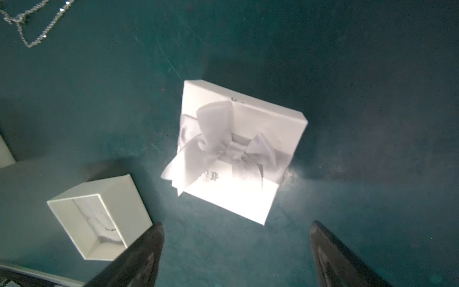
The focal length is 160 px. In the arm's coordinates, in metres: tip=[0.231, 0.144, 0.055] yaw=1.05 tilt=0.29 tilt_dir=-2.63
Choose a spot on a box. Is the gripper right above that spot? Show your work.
Box: at (99, 210)
Going straight down, the gripper lands at: (241, 211)
Offset right in the picture ≈ -0.153 m
Offset up in the picture ≈ -0.041 m
Picture right, in the arm's axes = (cos(yaw), sin(yaw)) = (cos(1.05), sin(1.05)) = (0.498, 0.867)
Picture up, in the arm's axes = (-sin(yaw), cos(yaw)) = (-0.867, 0.498)
Move = offset right × picture right + offset up × picture up = -0.153 × (0.498, 0.867) + (-0.041) × (-0.867, 0.498) = (-0.041, -0.153) m
New position = tip + move = (0.231, 0.144) + (-0.041, -0.153) = (0.190, -0.009) m
Distance to move = √((-0.041)² + (-0.153)²) = 0.158 m
Lined up (within 0.02 m)? 0.158 ≥ 0.02, so no
